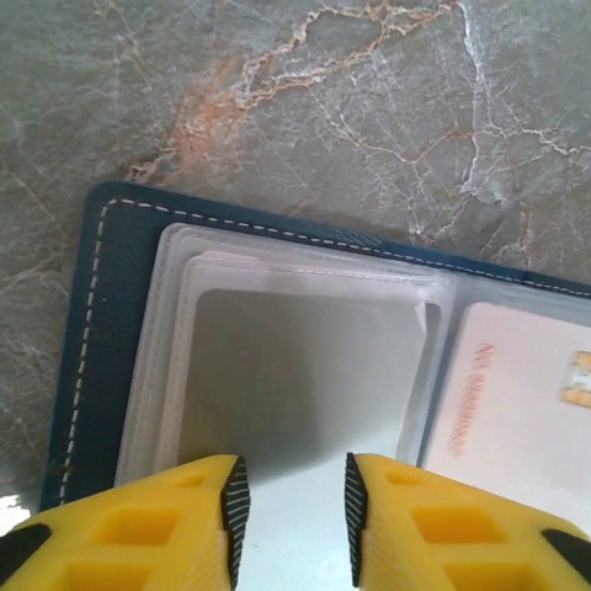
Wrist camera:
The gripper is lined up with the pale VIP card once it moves 57 mm to the right and 5 mm up.
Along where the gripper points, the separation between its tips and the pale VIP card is 12 mm.
